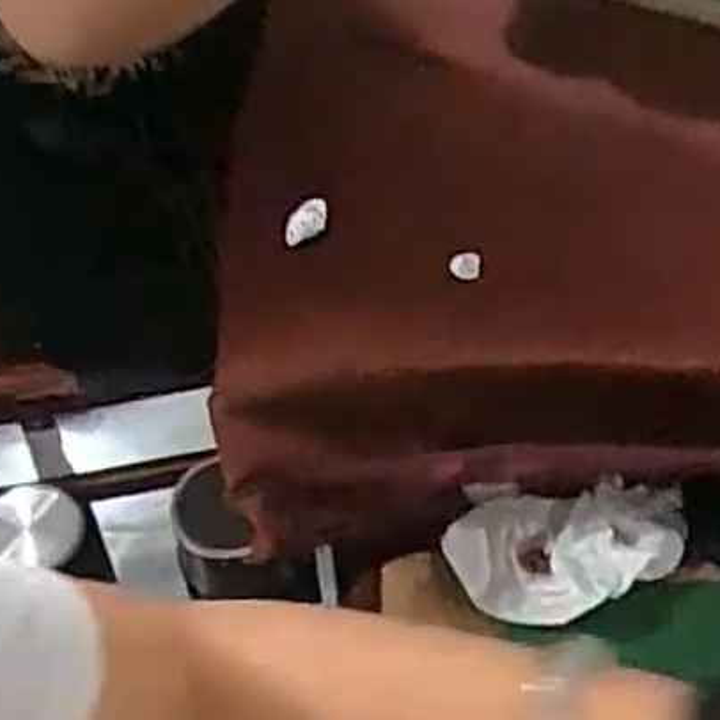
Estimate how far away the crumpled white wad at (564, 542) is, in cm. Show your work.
Endpoints: (447, 562), (687, 526)
True span ≈ 9.9 cm
Span in pixels = √((687 - 447)² + (562 - 526)²) = 243 px
Focal length ≈ 1260 px
Depth = focal length × true span / span in pixels = 1260 × 9.9 / 243 = 51.3 cm
